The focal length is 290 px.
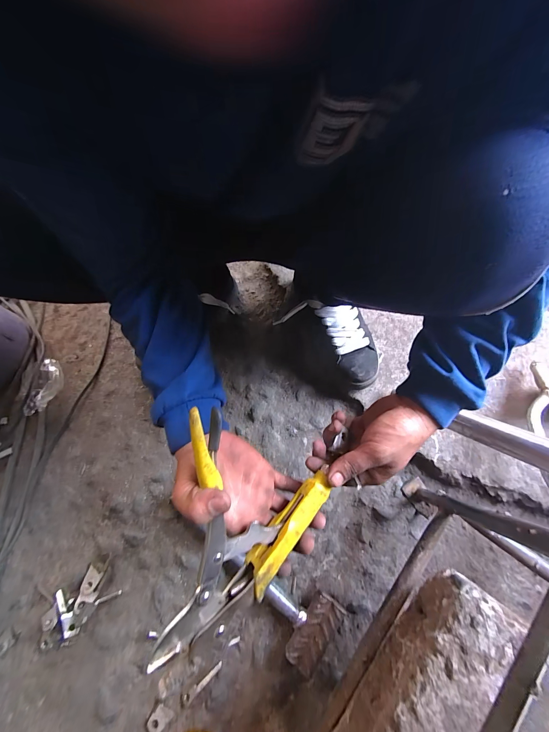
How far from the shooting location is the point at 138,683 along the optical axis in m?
0.44

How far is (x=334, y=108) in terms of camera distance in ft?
0.61

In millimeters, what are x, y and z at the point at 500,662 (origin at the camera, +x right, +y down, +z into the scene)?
(201, 264, 261)

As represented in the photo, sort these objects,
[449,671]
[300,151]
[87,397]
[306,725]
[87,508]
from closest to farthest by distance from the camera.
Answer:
[300,151] < [449,671] < [306,725] < [87,508] < [87,397]

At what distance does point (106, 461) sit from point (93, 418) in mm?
91

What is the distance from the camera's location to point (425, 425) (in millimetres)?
284

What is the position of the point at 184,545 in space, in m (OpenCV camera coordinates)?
(-0.155, 0.308, 0.502)

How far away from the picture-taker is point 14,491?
53.2 centimetres

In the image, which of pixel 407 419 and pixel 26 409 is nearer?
pixel 407 419

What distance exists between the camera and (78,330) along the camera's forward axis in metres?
0.66

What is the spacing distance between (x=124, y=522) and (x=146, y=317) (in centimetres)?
41.1

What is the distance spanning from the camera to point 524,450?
14.08 inches

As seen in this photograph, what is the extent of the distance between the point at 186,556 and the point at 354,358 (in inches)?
17.39

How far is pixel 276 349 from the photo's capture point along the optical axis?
2.043ft

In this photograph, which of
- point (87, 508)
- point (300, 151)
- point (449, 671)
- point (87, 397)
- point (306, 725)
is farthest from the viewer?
point (87, 397)

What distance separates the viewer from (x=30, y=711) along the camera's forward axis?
0.42 metres

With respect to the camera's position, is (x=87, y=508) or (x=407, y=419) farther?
(x=87, y=508)

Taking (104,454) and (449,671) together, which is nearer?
(449,671)

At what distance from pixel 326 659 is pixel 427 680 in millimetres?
232

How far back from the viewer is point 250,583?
0.26m

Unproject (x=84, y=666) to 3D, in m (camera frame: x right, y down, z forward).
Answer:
(-0.285, 0.451, 0.440)

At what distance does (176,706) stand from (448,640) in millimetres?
408

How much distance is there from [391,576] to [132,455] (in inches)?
19.58
